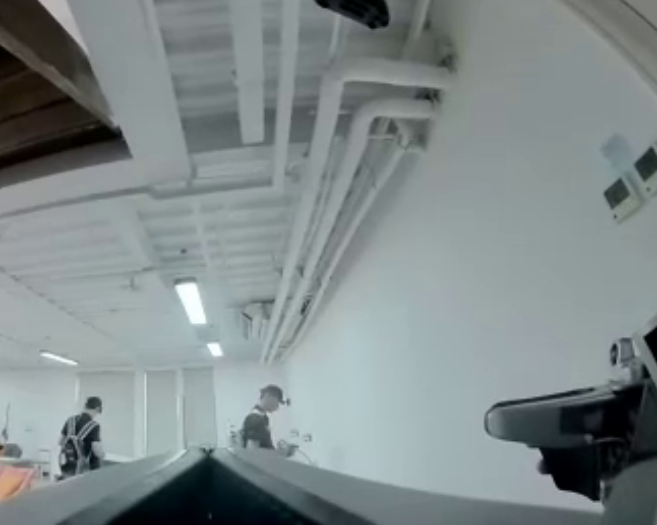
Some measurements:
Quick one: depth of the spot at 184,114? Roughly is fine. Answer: 54 inches.
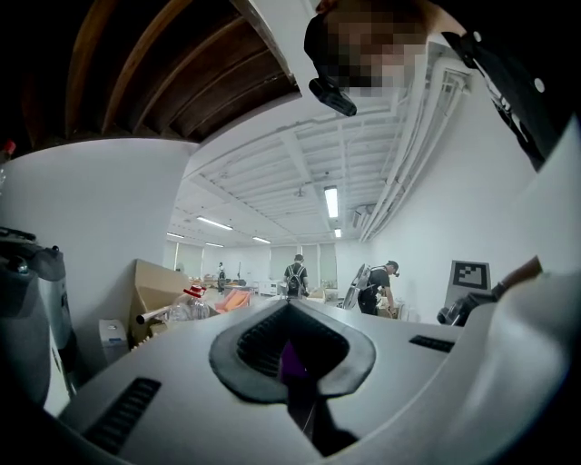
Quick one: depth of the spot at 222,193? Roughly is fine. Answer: 97 inches.
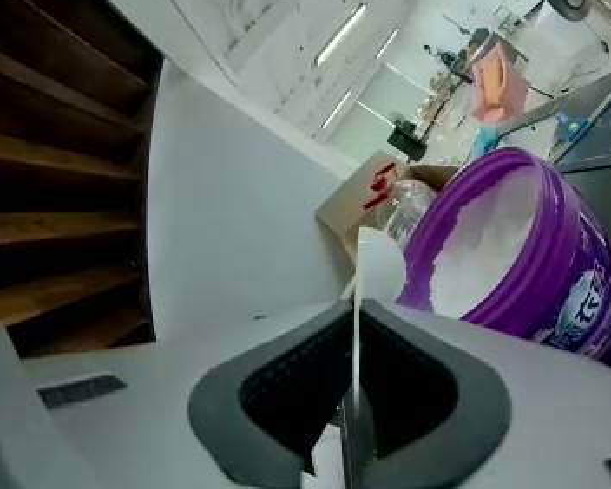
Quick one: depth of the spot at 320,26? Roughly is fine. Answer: 103 inches.
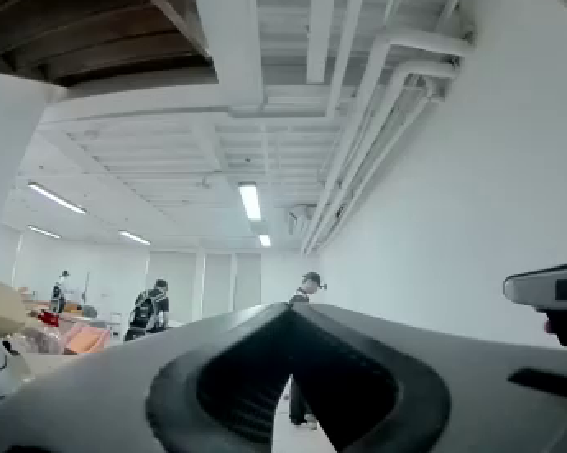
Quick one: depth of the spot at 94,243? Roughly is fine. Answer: 181 inches.
